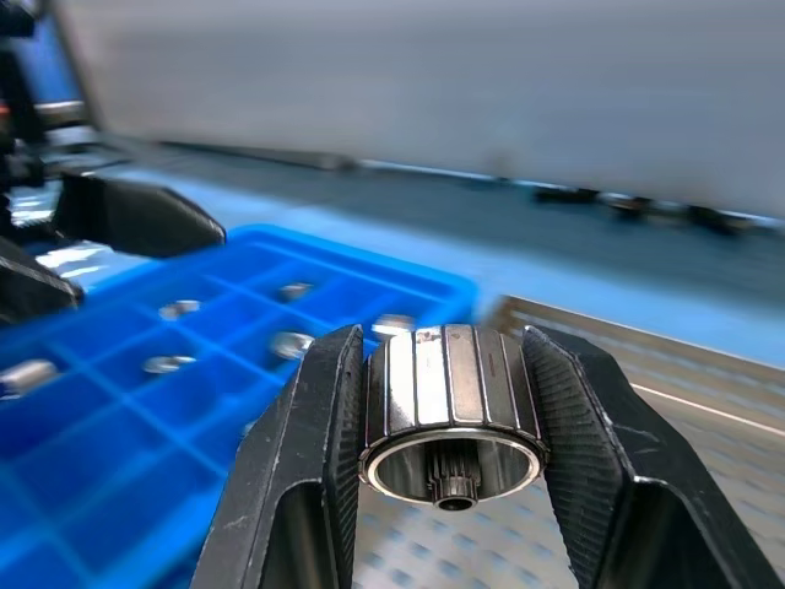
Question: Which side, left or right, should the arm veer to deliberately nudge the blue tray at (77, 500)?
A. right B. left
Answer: B. left

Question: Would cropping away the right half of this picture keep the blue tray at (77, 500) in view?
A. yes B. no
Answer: A. yes

